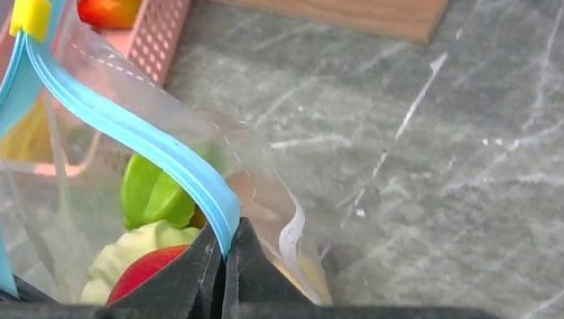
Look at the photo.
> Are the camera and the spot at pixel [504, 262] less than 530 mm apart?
yep
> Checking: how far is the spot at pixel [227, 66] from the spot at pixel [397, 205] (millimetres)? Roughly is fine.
approx. 250 mm
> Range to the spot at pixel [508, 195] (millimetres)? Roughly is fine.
approx. 403 mm
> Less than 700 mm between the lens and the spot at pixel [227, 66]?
yep
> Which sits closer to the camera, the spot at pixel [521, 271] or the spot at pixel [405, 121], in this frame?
the spot at pixel [521, 271]
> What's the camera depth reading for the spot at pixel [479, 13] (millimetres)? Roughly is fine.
approx. 480 mm
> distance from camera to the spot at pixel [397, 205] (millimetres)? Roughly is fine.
approx. 426 mm
